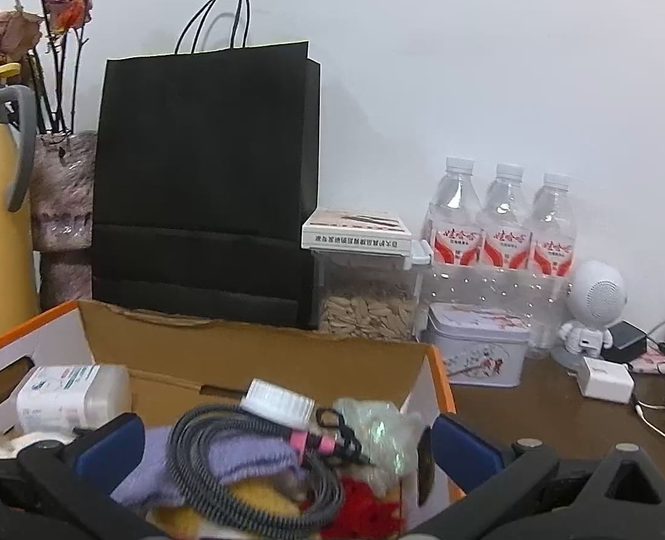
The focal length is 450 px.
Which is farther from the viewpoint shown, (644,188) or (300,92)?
(644,188)

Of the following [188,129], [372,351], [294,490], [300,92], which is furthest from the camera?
[188,129]

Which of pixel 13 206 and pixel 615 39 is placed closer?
pixel 13 206

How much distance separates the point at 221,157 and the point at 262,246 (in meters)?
0.10

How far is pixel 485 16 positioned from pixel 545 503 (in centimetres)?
55.9

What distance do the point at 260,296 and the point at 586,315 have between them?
0.38m

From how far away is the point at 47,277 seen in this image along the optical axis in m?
0.48

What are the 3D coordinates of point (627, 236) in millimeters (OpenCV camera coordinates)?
(397, -53, 511)

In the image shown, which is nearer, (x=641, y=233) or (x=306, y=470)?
(x=306, y=470)

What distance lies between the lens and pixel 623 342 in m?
0.49

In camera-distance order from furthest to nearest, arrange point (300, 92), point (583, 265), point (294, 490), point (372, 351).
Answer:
point (583, 265) > point (300, 92) > point (372, 351) > point (294, 490)

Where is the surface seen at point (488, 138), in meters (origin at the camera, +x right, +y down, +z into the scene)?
(0.190, -0.161, 0.509)

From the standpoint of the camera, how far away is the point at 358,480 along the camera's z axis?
0.747 ft

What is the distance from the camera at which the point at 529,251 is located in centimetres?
48.7

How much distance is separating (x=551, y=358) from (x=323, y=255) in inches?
12.59

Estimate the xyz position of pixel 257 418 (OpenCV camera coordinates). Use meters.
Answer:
(-0.038, 0.075, 0.218)

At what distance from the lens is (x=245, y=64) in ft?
1.37

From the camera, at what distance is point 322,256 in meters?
0.44

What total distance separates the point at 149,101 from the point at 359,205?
10.78 inches

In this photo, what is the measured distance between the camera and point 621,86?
469mm

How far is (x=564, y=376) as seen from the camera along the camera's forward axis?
462 millimetres

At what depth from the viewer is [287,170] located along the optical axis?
426mm

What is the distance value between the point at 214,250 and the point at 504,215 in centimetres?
32.7
